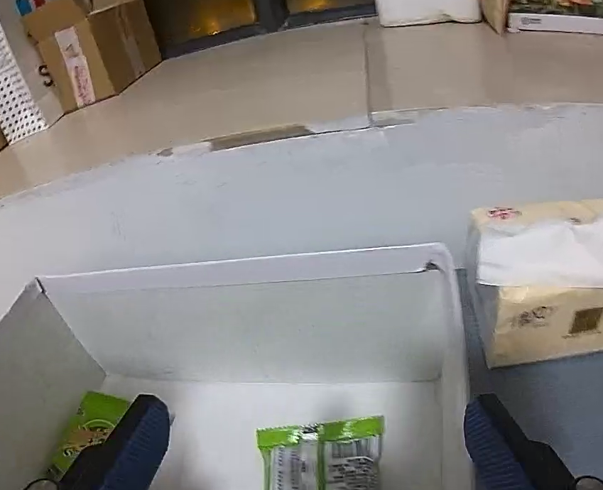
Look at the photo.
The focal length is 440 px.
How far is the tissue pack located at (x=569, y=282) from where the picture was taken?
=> Roughly 22.2 cm from the viewpoint.
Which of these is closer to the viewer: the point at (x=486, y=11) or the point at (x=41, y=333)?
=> That would be the point at (x=41, y=333).
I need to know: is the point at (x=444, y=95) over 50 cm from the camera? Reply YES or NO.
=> NO
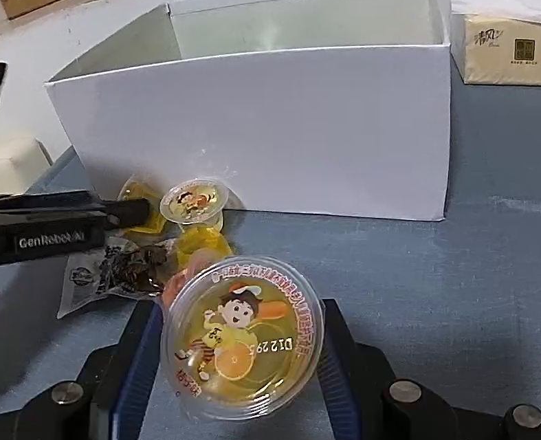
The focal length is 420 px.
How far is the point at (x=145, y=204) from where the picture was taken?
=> Roughly 26.2 cm from the viewpoint.
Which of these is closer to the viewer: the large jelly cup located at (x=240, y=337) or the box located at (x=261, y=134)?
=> That would be the large jelly cup.
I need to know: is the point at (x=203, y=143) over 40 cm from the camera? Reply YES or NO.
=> NO
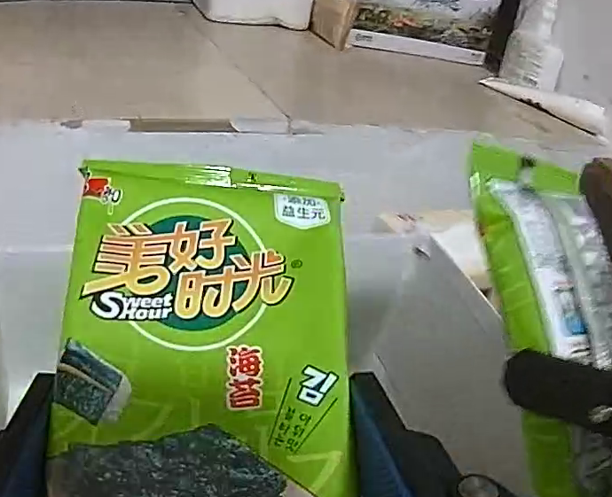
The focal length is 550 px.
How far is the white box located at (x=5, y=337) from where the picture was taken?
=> Roughly 29.5 cm from the viewpoint.
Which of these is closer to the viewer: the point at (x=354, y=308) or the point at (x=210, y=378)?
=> That would be the point at (x=210, y=378).
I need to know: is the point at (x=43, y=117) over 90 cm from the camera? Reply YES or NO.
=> NO
